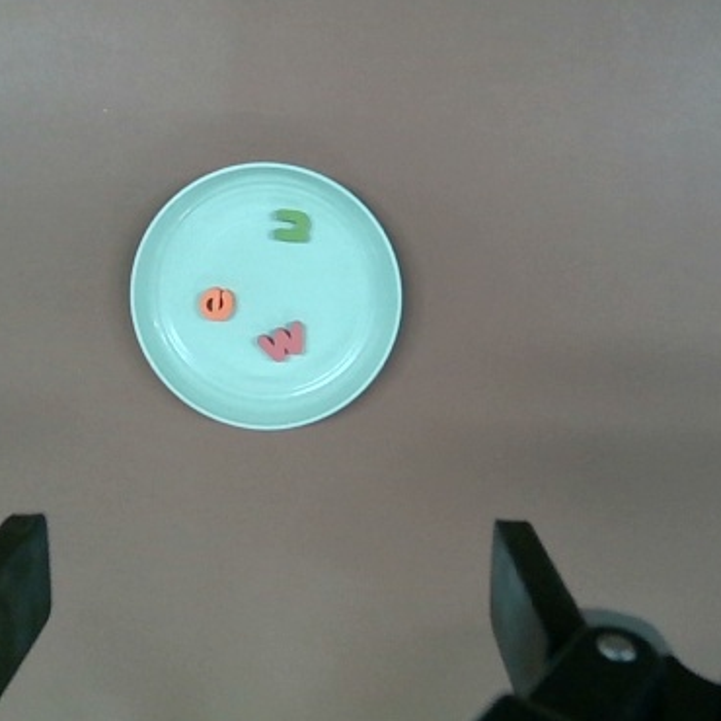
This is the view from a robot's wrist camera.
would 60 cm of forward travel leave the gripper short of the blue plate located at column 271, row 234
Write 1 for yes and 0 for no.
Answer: 0
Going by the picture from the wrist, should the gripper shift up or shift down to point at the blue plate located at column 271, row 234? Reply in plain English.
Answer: Judging by the wrist camera, the tool tip reaches alignment with the blue plate located at column 271, row 234 by moving up.
